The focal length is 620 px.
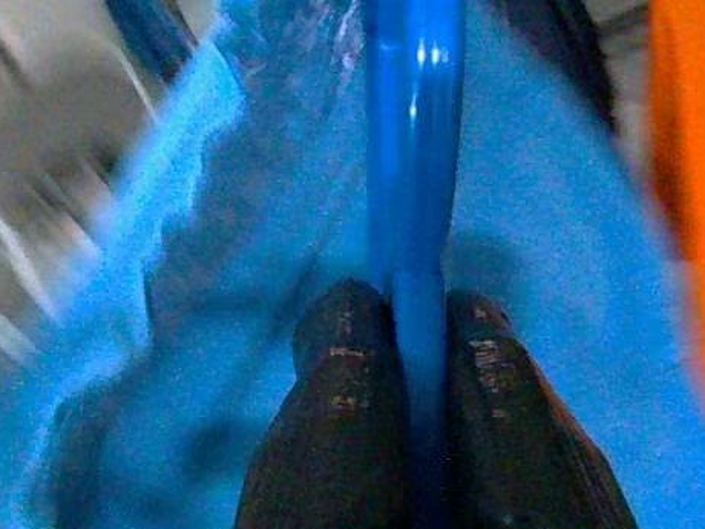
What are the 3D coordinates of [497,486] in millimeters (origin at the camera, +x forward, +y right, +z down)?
(60, 14, 22)

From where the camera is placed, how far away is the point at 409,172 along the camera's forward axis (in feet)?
0.25

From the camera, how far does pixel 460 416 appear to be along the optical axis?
6.9 cm

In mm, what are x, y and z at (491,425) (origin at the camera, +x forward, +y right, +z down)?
(65, 15, 17)

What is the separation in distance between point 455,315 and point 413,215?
0.01m

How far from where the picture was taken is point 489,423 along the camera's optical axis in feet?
0.21

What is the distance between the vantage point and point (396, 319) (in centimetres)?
7.9

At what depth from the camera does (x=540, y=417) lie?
0.215 ft

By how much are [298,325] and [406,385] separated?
0.02 m

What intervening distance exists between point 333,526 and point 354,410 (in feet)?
0.04

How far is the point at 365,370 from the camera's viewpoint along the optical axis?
0.07 meters

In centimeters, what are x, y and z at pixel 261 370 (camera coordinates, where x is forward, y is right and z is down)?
(12.1, -1.8, 2.1)

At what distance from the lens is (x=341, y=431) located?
0.06 metres

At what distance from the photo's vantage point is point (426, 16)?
74 mm

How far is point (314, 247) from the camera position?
0.13m

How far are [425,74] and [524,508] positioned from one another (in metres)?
0.05
